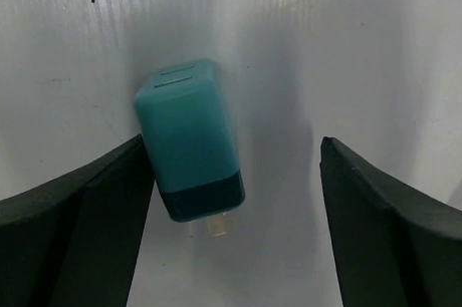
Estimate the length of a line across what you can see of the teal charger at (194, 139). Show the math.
Real span: about 2.6 cm
Edges: (147, 152), (230, 131)
Span in the image = sqrt((230 - 147)^2 + (152 - 131)^2) = 86 px
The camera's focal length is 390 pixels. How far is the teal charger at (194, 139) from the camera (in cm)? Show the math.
Depth = focal length * real span / span in the image = 390 * 2.6 / 86 = 11.8 cm
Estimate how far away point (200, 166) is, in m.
0.12
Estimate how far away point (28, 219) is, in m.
0.07
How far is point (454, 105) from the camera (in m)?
0.17
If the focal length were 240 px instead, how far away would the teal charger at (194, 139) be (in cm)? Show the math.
Depth = focal length * real span / span in the image = 240 * 2.6 / 86 = 7.3 cm
